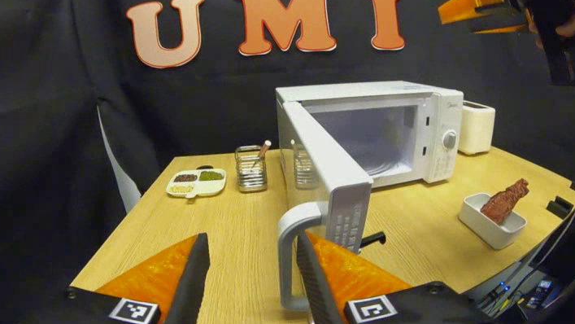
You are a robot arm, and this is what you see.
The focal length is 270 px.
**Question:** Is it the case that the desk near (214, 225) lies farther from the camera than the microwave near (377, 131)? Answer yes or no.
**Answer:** No.

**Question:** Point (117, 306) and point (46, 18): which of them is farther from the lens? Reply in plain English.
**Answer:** Point (46, 18) lies farther out.

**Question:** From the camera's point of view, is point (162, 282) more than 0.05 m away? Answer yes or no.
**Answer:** Yes.

